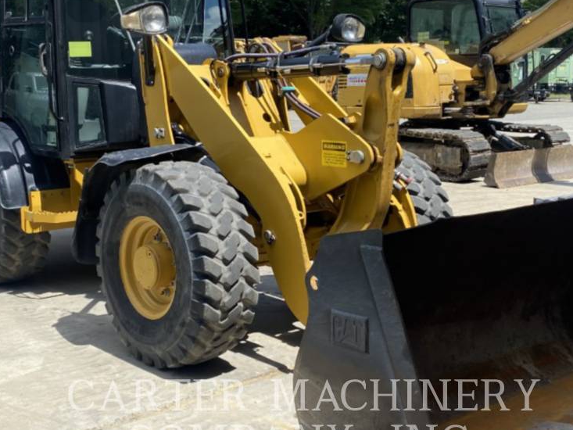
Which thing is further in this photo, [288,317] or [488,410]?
[288,317]

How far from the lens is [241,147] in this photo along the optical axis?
493cm

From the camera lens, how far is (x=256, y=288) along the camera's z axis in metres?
4.74

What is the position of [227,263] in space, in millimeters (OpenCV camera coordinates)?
(-310, 253, 4648)

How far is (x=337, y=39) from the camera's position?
543 cm

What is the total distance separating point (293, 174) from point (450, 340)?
134cm

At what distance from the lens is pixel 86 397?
4653 mm

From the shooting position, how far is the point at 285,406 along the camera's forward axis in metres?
4.57

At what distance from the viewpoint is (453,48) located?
14.9 meters

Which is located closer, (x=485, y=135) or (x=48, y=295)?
(x=48, y=295)

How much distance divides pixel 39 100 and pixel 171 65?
1.53 m

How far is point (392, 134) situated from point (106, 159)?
69.7 inches

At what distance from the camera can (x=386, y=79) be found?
450cm

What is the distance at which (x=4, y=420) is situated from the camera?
438cm

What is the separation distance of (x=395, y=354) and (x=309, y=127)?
1978 millimetres

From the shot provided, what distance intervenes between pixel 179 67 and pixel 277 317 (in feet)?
6.18

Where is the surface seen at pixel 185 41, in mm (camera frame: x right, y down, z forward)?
(-731, -1255, 6347)

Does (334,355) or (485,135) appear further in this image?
(485,135)

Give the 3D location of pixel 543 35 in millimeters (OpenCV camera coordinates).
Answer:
(3946, -2754, 13467)

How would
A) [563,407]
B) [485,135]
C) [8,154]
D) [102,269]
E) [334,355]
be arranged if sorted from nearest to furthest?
[334,355], [563,407], [102,269], [8,154], [485,135]

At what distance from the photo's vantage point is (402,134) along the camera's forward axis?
1406 centimetres

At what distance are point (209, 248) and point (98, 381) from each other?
1.02 metres

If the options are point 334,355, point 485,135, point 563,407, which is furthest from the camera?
point 485,135
